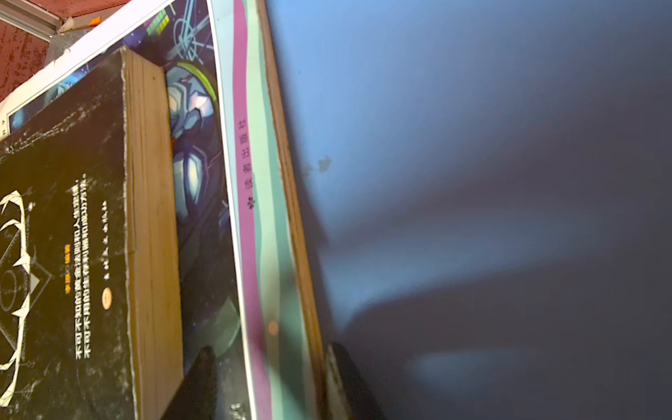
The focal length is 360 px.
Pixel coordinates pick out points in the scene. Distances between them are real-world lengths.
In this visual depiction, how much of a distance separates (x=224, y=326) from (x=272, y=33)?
9.5 centimetres

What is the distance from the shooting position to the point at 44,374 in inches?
4.79

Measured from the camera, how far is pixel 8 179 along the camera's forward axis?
0.142 meters

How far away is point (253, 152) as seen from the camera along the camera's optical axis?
11.3 centimetres

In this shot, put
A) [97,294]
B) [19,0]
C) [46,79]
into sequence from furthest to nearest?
[19,0], [46,79], [97,294]

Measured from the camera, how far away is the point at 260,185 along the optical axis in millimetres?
111

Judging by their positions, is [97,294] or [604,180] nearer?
[604,180]

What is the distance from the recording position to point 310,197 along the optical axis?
112mm

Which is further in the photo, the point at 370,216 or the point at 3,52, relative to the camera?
the point at 3,52

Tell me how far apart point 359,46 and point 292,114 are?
29 mm

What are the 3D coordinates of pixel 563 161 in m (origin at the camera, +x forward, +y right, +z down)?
(0.090, 0.048, -0.011)

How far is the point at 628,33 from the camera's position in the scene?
87 millimetres

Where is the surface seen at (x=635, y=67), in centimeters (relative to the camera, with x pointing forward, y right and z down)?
(8.6, 6.1, -2.8)

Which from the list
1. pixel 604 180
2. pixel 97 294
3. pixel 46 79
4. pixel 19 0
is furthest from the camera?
pixel 19 0

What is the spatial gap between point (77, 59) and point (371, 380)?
18.6cm

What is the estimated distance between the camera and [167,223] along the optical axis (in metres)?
0.120

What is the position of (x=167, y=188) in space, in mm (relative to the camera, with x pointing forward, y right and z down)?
(123, -62, -7)

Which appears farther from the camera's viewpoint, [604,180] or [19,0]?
[19,0]

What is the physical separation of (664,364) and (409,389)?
0.046 meters

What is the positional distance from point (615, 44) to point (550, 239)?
42 millimetres

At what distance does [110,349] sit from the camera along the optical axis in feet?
0.352

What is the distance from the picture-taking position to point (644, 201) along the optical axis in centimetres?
8.4
